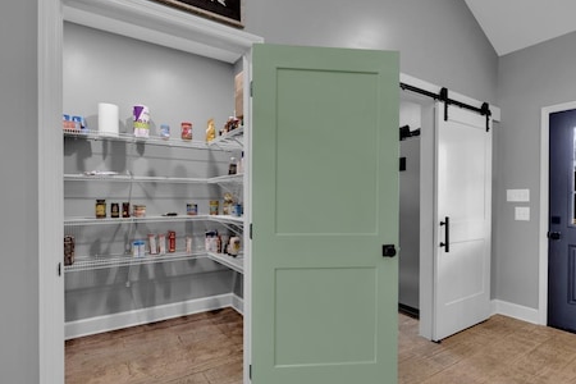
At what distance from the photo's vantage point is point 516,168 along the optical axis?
10.5 feet

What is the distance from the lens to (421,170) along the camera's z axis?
2897mm

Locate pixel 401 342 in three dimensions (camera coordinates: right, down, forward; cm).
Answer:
(101, 133, 277)

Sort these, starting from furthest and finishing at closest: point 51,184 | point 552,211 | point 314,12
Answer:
point 552,211 > point 314,12 > point 51,184

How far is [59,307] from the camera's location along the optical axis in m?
1.59

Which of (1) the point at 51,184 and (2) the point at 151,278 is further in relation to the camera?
(2) the point at 151,278

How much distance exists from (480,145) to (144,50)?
139 inches

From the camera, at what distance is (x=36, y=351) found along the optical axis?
1.54 metres

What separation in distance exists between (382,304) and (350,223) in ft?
1.72

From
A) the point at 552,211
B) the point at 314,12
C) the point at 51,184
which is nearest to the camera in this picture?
the point at 51,184

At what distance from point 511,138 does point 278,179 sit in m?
2.87

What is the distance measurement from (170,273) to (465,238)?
3032 mm

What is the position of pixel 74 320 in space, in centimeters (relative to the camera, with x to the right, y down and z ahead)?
(-188, 116, 322)

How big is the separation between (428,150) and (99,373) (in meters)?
3.11

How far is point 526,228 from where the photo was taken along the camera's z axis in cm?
312

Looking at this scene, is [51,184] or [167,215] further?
[167,215]

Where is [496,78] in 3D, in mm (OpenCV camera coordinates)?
(2309, -1254, 3395)

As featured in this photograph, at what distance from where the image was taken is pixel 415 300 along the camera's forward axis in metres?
3.44

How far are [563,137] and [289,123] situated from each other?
9.37 feet

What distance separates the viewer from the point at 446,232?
9.05 feet

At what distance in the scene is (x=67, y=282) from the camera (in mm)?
3219

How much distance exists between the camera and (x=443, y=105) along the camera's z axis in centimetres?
278
